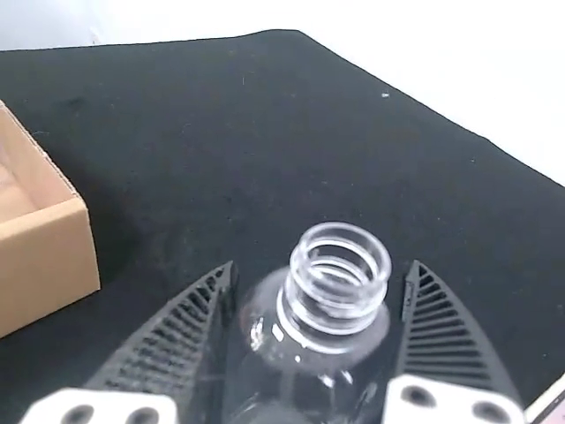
Measured from the camera, point (475,213) is 11 in away.
The camera depth at point (542,397) is 8 in.
Measured from the camera, the farther of point (563,207) and point (60,248) is point (563,207).
For point (21,398) versus point (536,306), closer to the camera is point (21,398).
Looking through the camera, point (213,253) is about 9 in away.
The real-world distance between point (21,398) and point (536,306) is approximately 11 in.
The vector from point (213,253) to point (475,213) has a length of 8 in.
